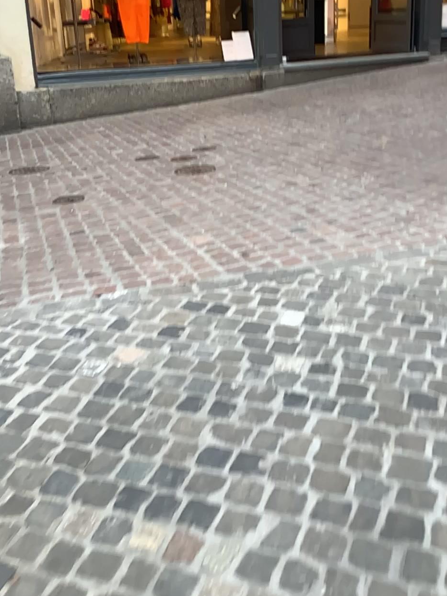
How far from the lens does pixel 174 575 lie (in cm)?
178

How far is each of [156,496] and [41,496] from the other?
306mm

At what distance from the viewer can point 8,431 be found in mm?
2312

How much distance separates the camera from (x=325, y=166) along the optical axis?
4.71 meters

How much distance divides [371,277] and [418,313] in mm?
354

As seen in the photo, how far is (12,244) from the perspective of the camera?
152 inches

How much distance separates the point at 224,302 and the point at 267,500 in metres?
1.11

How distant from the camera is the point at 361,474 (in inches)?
78.6

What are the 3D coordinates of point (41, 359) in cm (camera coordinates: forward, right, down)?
(267, -62, 21)

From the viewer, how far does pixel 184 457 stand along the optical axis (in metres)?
2.13

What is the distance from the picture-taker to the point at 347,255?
10.8 ft

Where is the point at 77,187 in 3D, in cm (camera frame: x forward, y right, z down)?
(488, -94, -71)

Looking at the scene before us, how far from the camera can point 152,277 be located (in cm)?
325

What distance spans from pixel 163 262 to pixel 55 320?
25.0 inches

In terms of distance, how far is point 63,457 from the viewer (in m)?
2.18

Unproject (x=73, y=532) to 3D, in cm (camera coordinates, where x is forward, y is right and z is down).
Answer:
(194, -37, 57)
